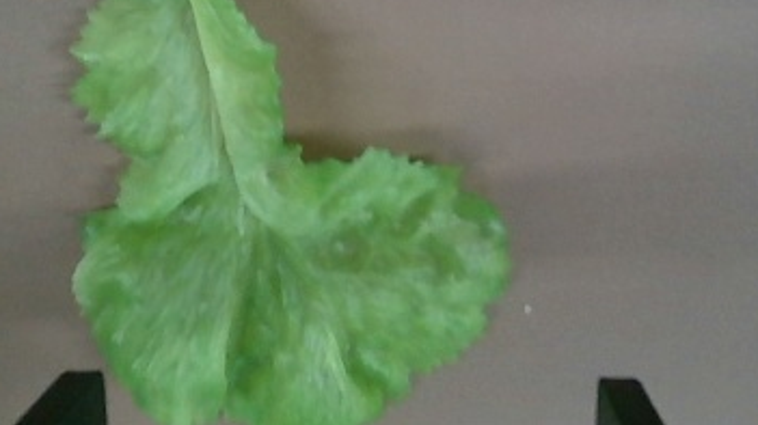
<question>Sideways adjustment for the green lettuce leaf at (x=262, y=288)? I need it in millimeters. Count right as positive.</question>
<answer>-33</answer>
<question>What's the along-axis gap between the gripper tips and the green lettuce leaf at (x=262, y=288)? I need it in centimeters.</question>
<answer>8.1</answer>
